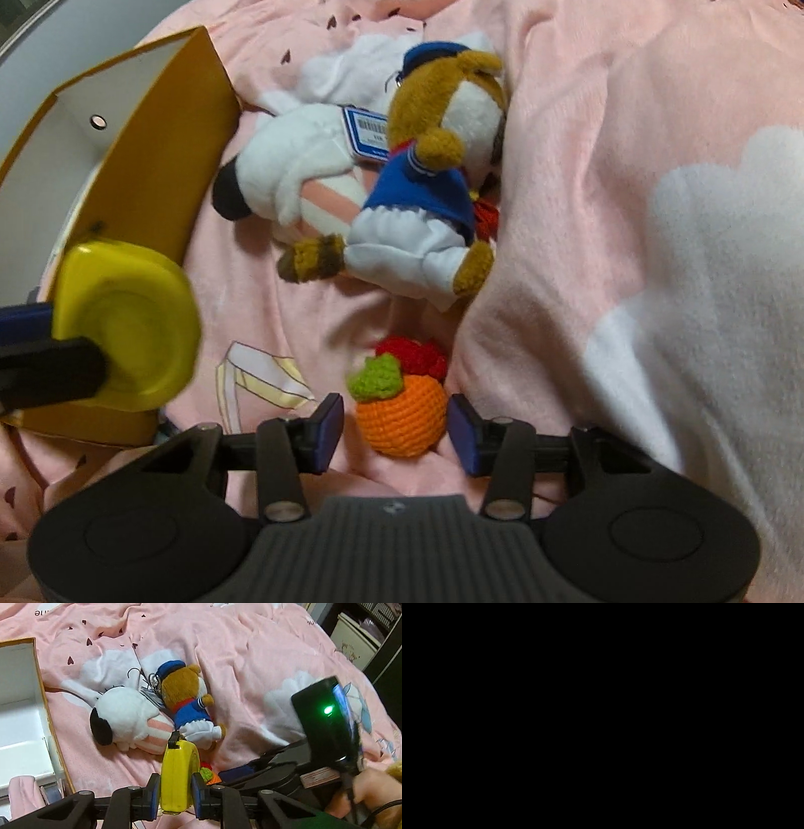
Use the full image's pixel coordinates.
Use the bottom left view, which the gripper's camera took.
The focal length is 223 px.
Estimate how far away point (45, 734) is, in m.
0.265
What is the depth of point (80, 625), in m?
0.344
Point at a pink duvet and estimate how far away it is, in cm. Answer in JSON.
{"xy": [207, 624], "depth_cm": 36.3}
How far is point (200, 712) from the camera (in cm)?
27.8
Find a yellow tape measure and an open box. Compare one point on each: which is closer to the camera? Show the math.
Yellow tape measure: pixel (177, 773), depth ≈ 14.9 cm
Open box: pixel (42, 693), depth ≈ 19.8 cm
Compare the depths: 14.9 < 19.8
Answer: yellow tape measure
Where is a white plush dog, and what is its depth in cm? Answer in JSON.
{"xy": [126, 719], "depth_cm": 26.1}
